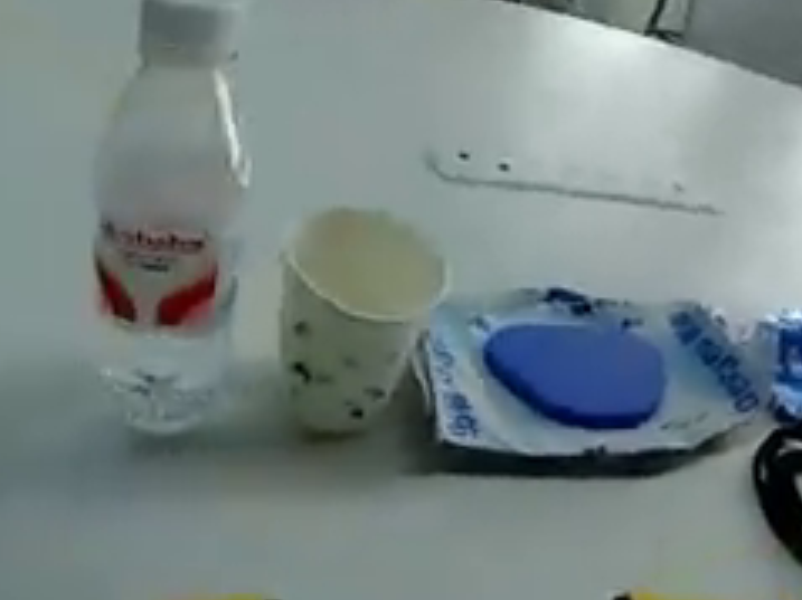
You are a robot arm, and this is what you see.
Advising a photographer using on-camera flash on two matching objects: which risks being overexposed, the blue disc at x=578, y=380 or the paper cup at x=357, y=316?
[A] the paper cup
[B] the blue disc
A
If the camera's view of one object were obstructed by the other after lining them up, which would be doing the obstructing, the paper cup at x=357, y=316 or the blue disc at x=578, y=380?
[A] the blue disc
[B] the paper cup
B
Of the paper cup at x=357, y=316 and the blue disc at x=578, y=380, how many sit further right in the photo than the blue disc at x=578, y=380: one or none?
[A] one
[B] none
B
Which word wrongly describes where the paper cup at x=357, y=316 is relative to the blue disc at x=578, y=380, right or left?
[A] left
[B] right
B
